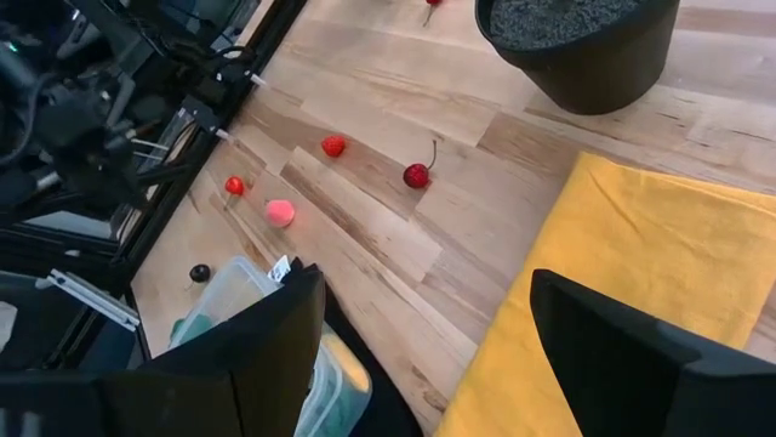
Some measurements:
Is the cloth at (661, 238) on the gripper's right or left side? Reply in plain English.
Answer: right
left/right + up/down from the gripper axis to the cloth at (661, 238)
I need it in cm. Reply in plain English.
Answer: It's 14.5 centimeters right and 3.6 centimeters down.
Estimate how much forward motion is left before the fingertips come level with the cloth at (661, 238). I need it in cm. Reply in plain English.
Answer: 11.6 centimeters ahead.
